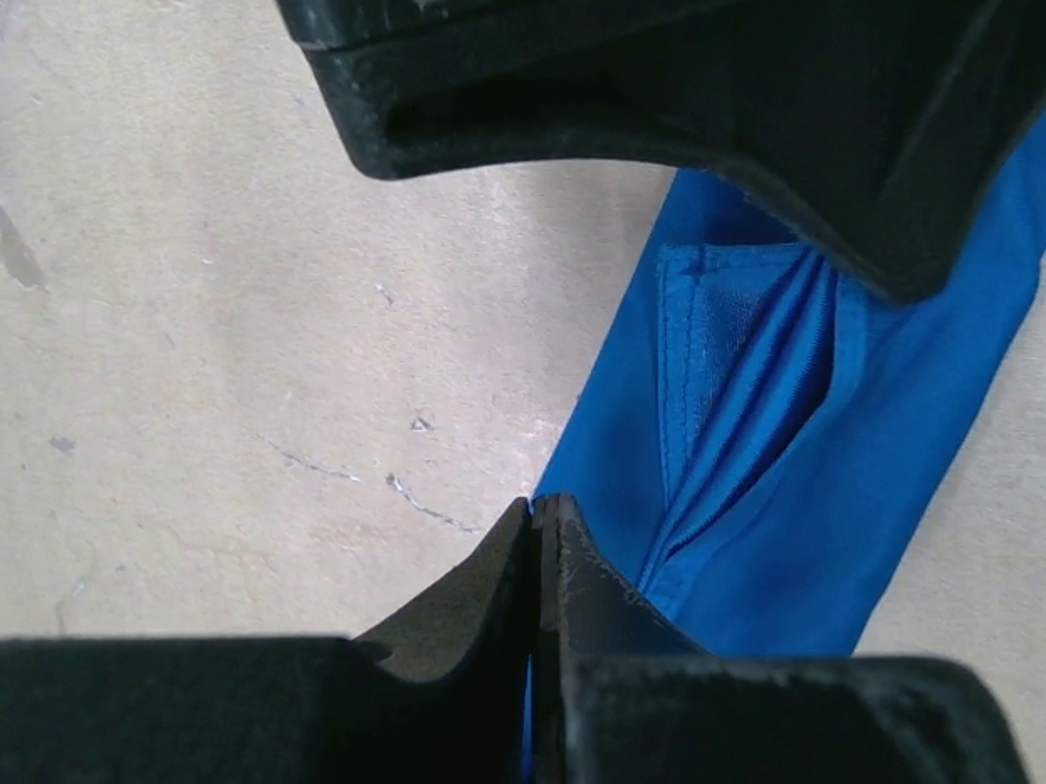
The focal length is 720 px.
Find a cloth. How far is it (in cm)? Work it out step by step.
Pixel: (778, 410)
Edges: (668, 198), (1000, 361)
Apparent size = √((1000 − 668)² + (361 − 198)²) = 370 px
Real size ≈ 8.0 cm
Depth = focal length × real size ÷ apparent size = 720 × 8.0 ÷ 370 = 15.6 cm
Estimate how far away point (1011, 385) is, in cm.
15.7
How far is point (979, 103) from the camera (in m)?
0.11
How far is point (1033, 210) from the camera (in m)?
0.14
